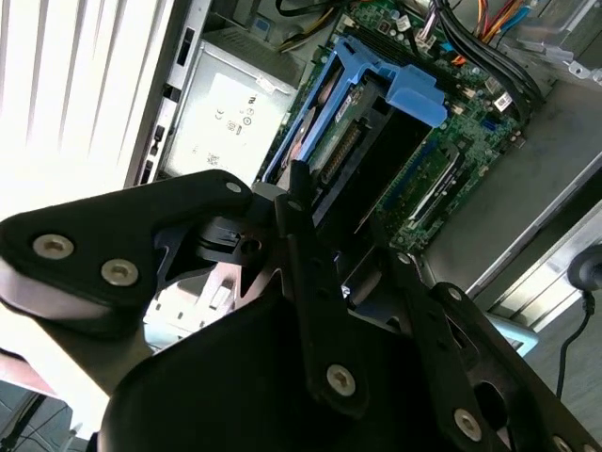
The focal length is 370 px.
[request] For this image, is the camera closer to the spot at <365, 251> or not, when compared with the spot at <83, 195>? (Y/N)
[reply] Y.
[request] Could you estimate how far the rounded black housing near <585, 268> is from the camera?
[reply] 52.5 cm.
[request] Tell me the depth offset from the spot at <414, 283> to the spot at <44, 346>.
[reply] -4.4 cm.
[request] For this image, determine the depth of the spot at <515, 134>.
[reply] 42.0 cm.
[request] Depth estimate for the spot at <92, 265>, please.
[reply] 6.8 cm.
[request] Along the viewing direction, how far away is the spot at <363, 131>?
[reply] 12.5 cm.
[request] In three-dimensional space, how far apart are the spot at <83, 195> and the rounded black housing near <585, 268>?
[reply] 72.8 cm.
